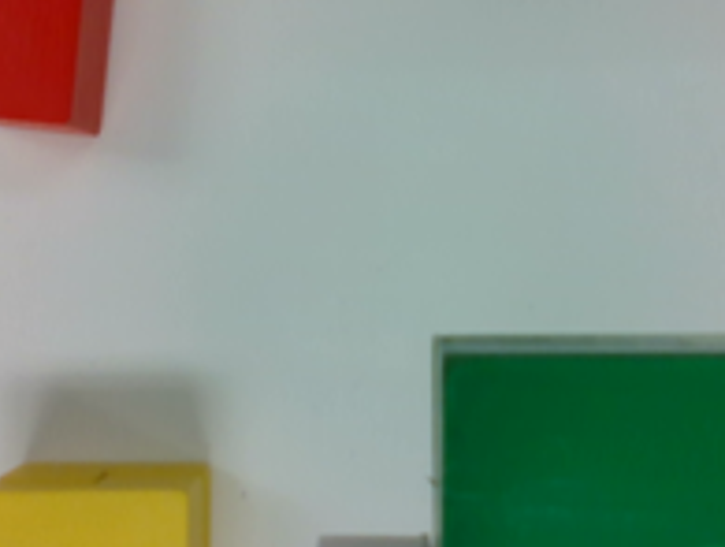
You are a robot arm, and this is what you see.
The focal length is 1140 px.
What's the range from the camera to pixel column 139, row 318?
From the viewpoint of this photo, pixel column 139, row 318 is 0.309 m away.
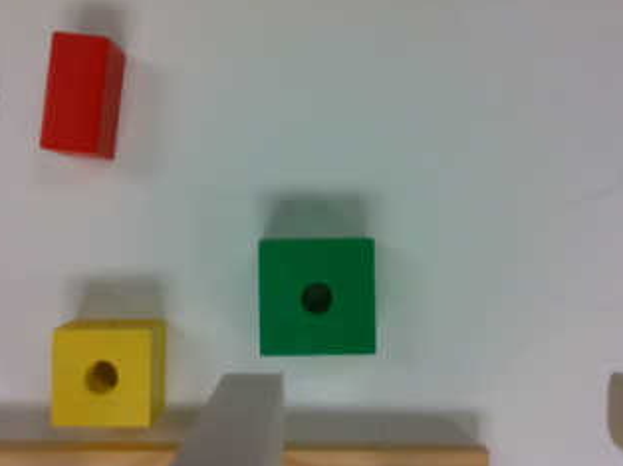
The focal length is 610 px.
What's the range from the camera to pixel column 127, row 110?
From the viewpoint of this photo, pixel column 127, row 110 is 0.338 m away.
